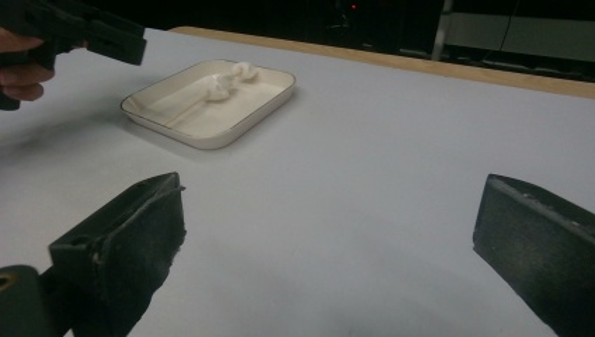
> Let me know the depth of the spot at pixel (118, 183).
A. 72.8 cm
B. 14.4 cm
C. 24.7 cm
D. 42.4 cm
C
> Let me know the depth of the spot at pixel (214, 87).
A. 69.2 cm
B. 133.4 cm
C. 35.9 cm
C
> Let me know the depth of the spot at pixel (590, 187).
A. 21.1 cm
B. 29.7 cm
A
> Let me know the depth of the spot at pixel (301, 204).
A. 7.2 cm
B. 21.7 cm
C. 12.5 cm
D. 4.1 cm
B
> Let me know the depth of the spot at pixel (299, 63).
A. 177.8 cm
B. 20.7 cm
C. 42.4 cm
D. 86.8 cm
C
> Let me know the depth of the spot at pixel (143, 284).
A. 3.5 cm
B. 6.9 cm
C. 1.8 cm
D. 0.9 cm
B
